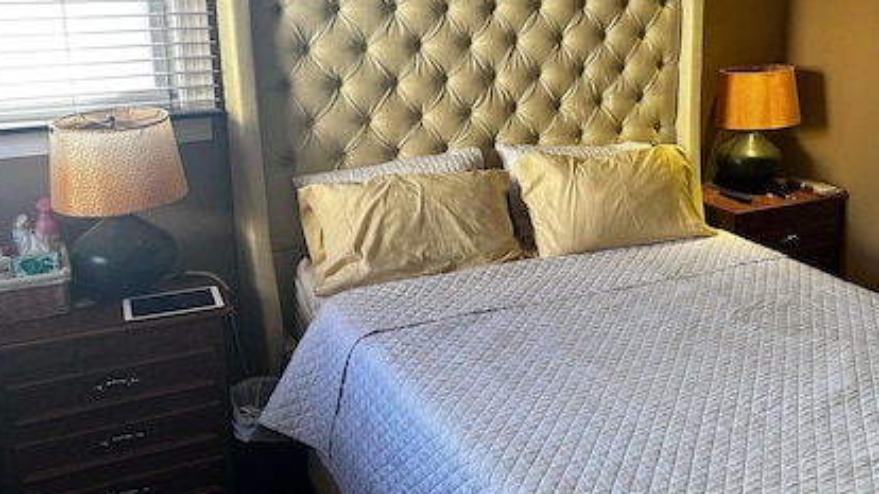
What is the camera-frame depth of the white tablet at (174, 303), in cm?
252.0
